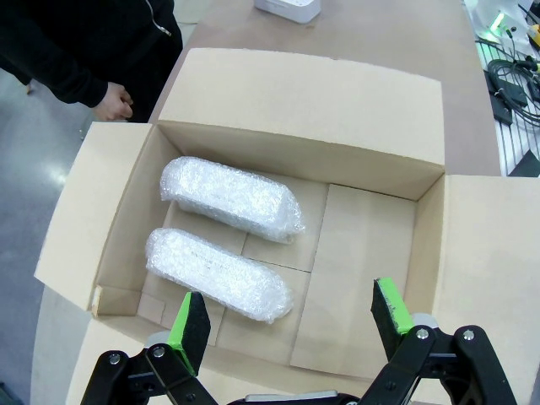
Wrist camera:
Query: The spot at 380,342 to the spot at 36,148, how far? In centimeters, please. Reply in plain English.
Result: A straight line from the spot at 380,342 to the spot at 36,148 would be 235.1 cm long.
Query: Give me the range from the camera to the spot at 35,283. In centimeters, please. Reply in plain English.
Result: Measured from the camera, the spot at 35,283 is 137.7 cm away.
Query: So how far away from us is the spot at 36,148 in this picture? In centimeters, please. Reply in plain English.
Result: In camera coordinates, the spot at 36,148 has a depth of 171.8 cm.
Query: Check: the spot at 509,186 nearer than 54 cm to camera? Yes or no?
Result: Yes.
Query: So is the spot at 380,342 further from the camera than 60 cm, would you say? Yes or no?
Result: No.
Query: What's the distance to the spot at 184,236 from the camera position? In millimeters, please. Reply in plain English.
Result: The distance from the camera to the spot at 184,236 is 328 mm.
